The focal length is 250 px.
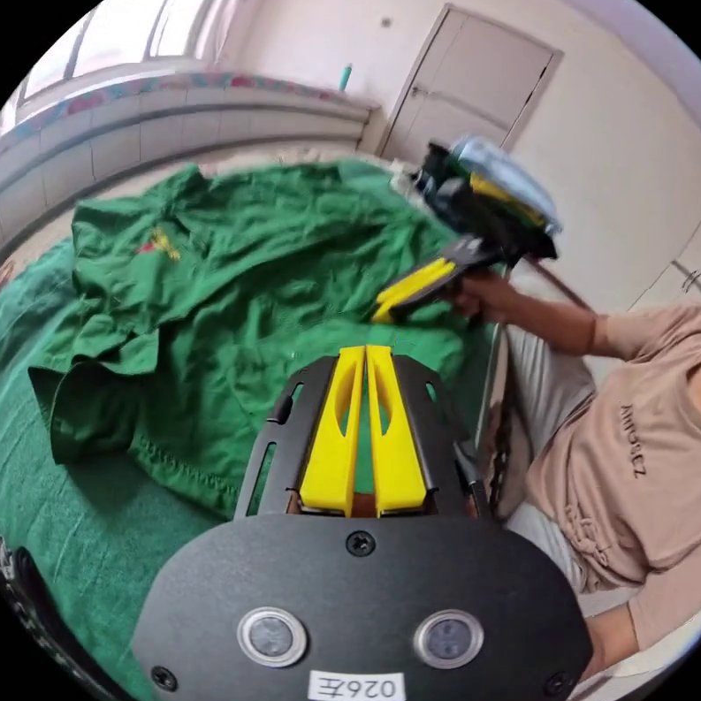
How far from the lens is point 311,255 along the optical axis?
480 mm

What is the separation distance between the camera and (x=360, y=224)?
1.914 feet

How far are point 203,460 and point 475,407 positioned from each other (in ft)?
1.339

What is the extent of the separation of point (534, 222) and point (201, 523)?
3.835 feet

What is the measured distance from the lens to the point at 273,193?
606 mm

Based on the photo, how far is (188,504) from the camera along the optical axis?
20.7cm

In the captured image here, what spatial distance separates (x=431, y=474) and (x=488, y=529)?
24 millimetres

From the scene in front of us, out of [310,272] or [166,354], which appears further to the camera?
[310,272]

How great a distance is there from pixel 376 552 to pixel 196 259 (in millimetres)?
502

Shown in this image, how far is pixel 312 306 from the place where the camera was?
1.365 ft

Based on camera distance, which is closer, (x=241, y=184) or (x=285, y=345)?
(x=285, y=345)

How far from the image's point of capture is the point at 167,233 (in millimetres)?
399

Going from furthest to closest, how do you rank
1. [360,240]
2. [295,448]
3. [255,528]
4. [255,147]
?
[255,147] > [360,240] > [295,448] > [255,528]

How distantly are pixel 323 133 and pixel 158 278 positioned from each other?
2.553 m

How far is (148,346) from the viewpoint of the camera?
242mm

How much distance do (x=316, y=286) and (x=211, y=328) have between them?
199 mm

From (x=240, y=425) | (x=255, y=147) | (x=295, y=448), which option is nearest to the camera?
(x=295, y=448)

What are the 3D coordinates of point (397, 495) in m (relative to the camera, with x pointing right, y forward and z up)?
(0.013, 0.062, -0.041)

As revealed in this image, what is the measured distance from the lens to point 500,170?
2.210ft

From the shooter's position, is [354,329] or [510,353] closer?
[354,329]

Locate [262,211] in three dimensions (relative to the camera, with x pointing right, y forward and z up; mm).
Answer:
(-225, 546, 344)

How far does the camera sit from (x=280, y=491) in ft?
0.207

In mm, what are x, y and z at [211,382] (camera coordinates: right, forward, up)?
(-171, 279, -38)
